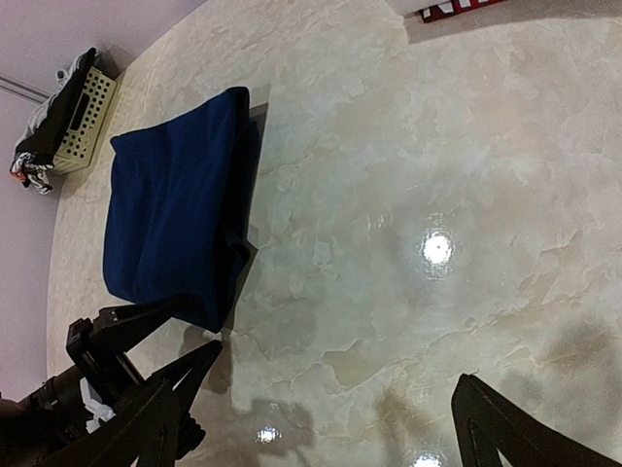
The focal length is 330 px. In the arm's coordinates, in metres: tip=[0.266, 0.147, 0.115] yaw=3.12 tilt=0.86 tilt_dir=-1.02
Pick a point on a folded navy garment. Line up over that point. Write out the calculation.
Folded navy garment: at (175, 224)
Spot straight below the gripper: (413, 358)
Gap right in the image ≈ -0.186 m
Gap up in the image ≈ 0.107 m
Image right, in the arm's axes = (cos(yaw), sin(yaw)) = (cos(3.12), sin(3.12)) = (-1.000, 0.022)
Image up, in the arm's axes = (-sin(yaw), cos(yaw)) = (-0.022, -1.000)
Move = gap right × image right + gap up × image up = -0.186 × (-1.000, 0.022) + 0.107 × (-0.022, -1.000) = (0.184, -0.111) m
Target = tip + move = (0.266, 0.147) + (0.184, -0.111) = (0.450, 0.036) m
Length of the move = √(0.184² + (-0.111)²) = 0.215 m
Already lined up (within 0.02 m)? 0.215 ≥ 0.02, so no
